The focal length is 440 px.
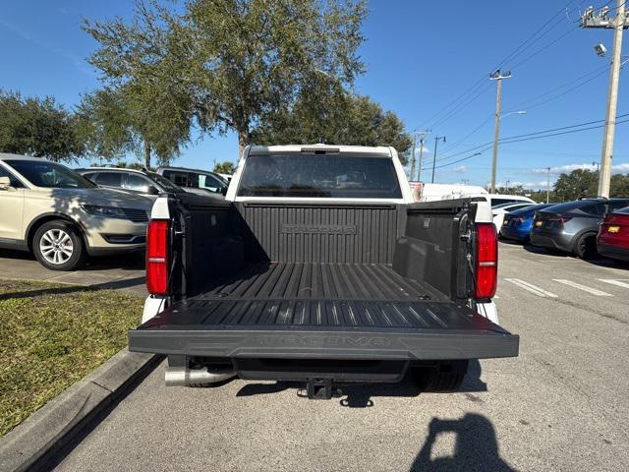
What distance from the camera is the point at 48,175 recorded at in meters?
7.38

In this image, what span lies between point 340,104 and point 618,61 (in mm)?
12414

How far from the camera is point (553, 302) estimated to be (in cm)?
691

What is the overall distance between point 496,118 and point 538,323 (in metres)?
34.2

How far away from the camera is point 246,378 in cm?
262

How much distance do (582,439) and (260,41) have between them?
13822 millimetres

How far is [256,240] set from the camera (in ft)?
14.7

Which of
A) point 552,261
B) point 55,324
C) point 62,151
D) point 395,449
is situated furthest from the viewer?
point 62,151

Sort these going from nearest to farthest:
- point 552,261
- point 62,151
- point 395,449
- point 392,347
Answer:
point 392,347 < point 395,449 < point 552,261 < point 62,151

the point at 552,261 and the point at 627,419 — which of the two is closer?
the point at 627,419

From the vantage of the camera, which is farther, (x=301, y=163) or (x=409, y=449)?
(x=301, y=163)

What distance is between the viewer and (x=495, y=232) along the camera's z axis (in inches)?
107

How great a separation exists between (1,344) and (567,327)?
6.19 metres

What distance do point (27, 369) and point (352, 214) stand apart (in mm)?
3104

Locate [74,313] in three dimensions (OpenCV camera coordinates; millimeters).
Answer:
(-2634, 846, 4770)

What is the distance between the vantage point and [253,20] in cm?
1338

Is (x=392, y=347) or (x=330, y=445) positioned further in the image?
(x=330, y=445)

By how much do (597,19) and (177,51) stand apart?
19.1m

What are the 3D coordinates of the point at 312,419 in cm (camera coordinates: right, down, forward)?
(-2, 130, 308)

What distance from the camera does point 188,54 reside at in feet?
46.6

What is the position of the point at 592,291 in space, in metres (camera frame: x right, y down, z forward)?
(4.98, 1.00, 7.81)

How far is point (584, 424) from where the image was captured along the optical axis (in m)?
3.08

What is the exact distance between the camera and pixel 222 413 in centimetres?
312
